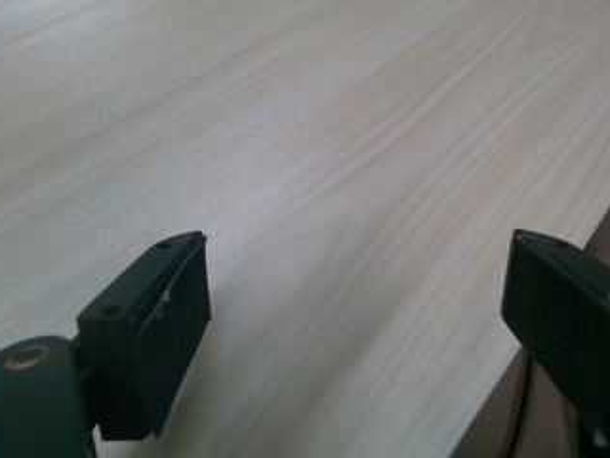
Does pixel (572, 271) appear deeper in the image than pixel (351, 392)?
no
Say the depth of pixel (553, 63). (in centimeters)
19.6 cm
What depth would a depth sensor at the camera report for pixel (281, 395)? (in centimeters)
11.8 cm
